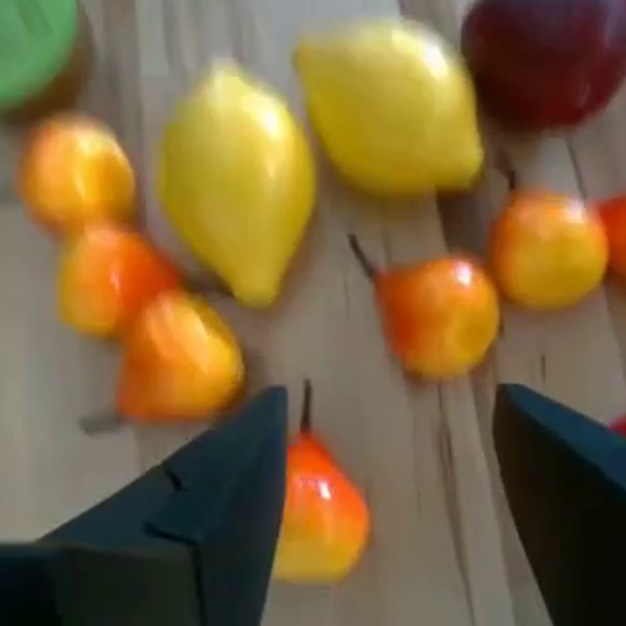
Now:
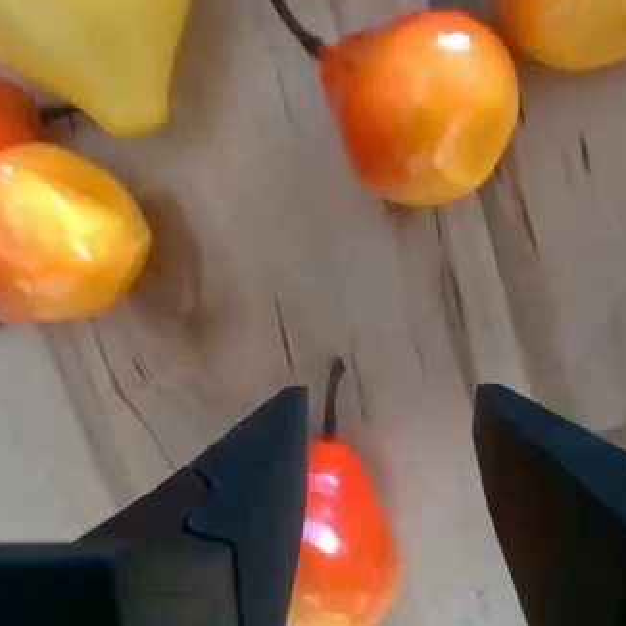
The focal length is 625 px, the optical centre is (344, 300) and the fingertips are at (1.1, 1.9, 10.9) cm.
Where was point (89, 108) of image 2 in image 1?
[231, 280]
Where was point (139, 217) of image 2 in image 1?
[240, 358]
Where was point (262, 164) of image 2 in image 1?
[324, 340]
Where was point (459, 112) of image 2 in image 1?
[463, 313]
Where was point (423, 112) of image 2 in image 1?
[441, 310]
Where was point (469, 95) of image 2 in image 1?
[469, 305]
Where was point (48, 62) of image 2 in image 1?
[219, 250]
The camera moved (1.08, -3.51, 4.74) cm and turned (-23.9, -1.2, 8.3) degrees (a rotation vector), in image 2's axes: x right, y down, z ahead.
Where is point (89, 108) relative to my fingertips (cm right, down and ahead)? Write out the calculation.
In image 1: (231, 280)
Lens distortion: small
Corrected for the turn = (231, 280) rotated by (23.9, 1.2, -8.3) degrees = (212, 19)
Shift in x = 212 − 89 = 123 px
Pixels from centre = 212 − 344 = -132 px
Depth = (focal length × move right − pixels from centre × move ahead) / shift = (625 × 1.08 − (-132) × 4.74) / 123 = (675 − (-625.68)) / 123 = 1300.68 / 123 = 10.6 cm
Right of the camera = (x − centre x) × depth / focal length = (89 − 344) × 10.6 / 625 = -4.3 cm
Down from the camera = (y − centre y) × depth / focal length = (108 − 300) × 10.6 / 625 = -3.3 cm
From the fingertips = (right, down, depth) − fingertips = (-4.3, -3.3, 10.6) − (1.1, 1.9, 10.9) = (-5.4, -5.2, -0.3) cm
Would closing now pinch that exact spot? no
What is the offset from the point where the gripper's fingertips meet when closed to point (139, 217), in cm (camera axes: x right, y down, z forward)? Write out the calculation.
In image 1: (240, 358)
Lens distortion: small
Corrected for the turn = (240, 358) rotated by (23.9, 1.2, -8.3) degrees = (239, 106)
Shift in y = 106 − 217 = -111 px
Pixels from centre = 106 − 300 = -194 px
Depth = (focal length × move down − pixels from centre × move ahead) / shift = (625 × (-3.51) − (-194) × 4.74) / (-111) = (-2193.75 − (-919.56)) / (-111) = -1274.19 / (-111) = 11.5 cm
Right of the camera = (x − centre x) × depth / focal length = (139 − 344) × 11.5 / 625 = -3.8 cm
Down from the camera = (y − centre y) × depth / focal length = (217 − 300) × 11.5 / 625 = -1.5 cm
From the fingertips = (right, down, depth) − fingertips = (-3.8, -1.5, 11.5) − (1.1, 1.9, 10.9) = (-4.9, -3.4, 0.6) cm
Would closing now pinch that exact spot? no
